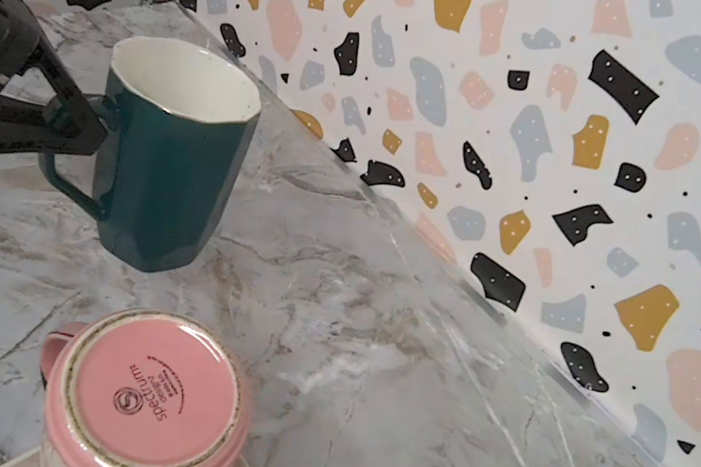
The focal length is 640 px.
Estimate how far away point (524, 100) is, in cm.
51.9
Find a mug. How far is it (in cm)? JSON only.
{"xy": [151, 117], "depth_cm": 31.5}
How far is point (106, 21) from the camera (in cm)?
67.8
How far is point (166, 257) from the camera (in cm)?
37.0
